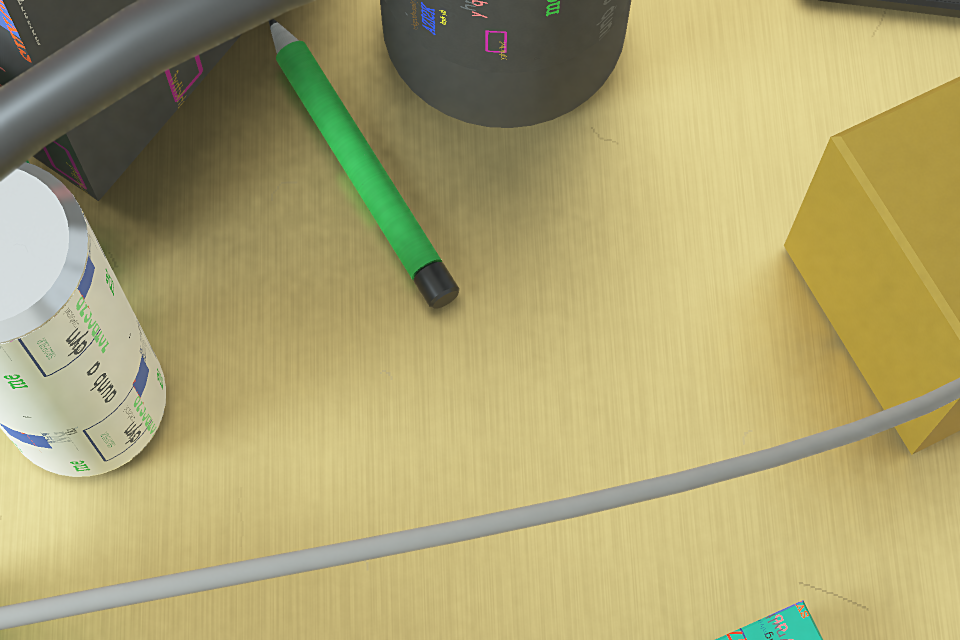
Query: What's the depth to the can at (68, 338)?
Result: 46.6 cm.
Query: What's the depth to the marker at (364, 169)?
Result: 59.5 cm.
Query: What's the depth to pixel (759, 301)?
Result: 59.2 cm.
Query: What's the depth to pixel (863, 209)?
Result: 52.0 cm.
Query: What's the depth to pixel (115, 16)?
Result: 24.9 cm.
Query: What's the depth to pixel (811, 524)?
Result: 56.5 cm.
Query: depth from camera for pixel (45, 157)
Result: 59.8 cm.
